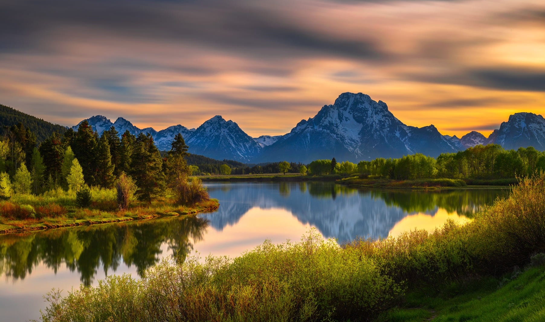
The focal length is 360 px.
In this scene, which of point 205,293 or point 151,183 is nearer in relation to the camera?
point 205,293

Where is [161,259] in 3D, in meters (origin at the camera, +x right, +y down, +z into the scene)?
(-9.66, 8.54, 31.17)

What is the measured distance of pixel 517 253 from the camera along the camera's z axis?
59.5ft

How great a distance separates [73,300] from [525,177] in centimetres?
2234

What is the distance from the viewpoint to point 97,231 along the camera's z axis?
43.6 meters

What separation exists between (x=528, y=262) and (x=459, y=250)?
9.90 ft

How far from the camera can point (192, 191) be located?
6822 cm

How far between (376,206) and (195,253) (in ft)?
150

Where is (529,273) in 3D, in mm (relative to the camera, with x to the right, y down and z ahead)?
(10455, 4570, 14655)

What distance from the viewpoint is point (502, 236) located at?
724 inches

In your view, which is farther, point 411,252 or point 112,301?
point 411,252

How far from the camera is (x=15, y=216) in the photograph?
45.3m

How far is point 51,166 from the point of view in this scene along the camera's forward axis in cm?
6723

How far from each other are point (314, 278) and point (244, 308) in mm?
3354

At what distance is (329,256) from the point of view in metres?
15.5

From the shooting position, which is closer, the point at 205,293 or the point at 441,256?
the point at 205,293

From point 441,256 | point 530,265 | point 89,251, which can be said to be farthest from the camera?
point 89,251

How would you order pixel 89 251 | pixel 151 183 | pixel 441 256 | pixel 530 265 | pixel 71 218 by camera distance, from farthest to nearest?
1. pixel 151 183
2. pixel 71 218
3. pixel 89 251
4. pixel 441 256
5. pixel 530 265

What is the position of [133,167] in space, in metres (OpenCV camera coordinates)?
(-24.53, 1.18, 63.01)

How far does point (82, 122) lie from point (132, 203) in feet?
76.2

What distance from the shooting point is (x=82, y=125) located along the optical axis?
6882 centimetres

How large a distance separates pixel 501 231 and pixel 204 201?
5674 cm

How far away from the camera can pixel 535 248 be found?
1756 centimetres
